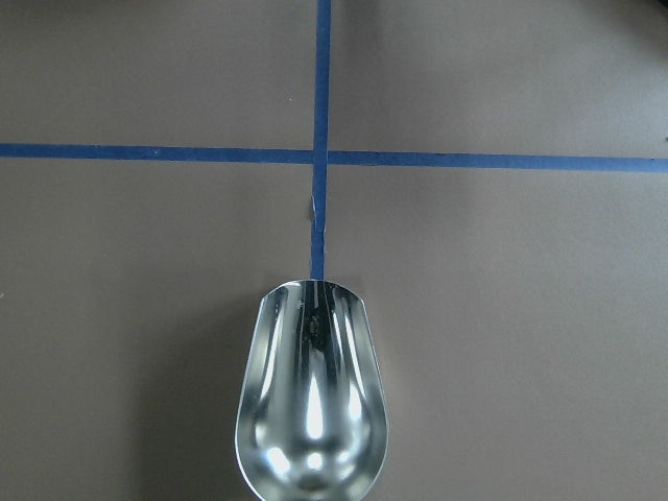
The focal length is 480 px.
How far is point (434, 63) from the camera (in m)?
0.352
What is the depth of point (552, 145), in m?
0.353
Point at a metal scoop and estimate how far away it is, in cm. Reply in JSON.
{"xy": [311, 420], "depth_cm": 31.9}
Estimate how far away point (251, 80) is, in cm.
35.0
